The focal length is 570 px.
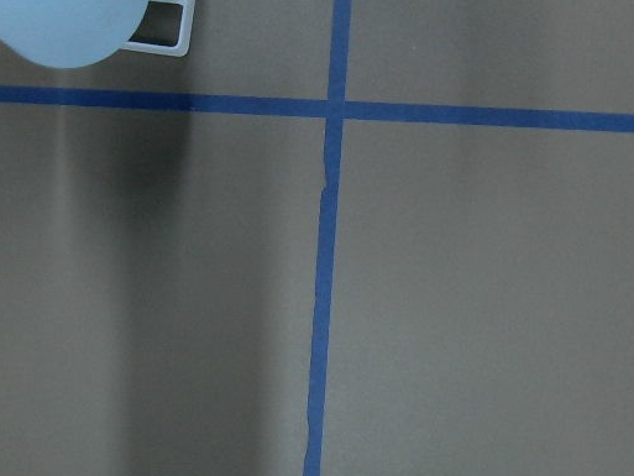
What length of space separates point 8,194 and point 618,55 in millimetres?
354

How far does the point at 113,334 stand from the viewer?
0.339m

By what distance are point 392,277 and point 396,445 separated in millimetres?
99

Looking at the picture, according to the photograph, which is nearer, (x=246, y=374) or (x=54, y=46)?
(x=54, y=46)

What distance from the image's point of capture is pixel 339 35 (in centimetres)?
31.8

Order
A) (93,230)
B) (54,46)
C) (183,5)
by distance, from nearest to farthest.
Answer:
1. (54,46)
2. (183,5)
3. (93,230)

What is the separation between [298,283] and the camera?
330mm

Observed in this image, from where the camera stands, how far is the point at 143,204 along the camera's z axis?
1.090ft

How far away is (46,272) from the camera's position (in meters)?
0.339

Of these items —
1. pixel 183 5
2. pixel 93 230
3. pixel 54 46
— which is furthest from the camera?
pixel 93 230

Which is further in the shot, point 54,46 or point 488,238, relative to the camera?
point 488,238

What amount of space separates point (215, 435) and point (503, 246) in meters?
0.201

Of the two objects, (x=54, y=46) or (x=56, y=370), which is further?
(x=56, y=370)

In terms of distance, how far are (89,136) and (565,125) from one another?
0.880 feet

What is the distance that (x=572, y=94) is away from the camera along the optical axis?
313 mm

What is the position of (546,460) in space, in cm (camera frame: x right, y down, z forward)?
(13.2, 12.8, 32.8)

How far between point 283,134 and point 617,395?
0.785 ft

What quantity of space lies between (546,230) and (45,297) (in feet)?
0.964

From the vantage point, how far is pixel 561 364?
32.4cm

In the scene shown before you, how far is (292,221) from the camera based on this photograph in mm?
328

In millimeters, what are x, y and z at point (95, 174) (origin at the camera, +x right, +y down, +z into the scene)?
(-129, -37, 333)

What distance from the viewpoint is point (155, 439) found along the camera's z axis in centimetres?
34.2

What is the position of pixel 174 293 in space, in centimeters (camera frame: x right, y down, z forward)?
(-8.4, 3.3, 33.5)
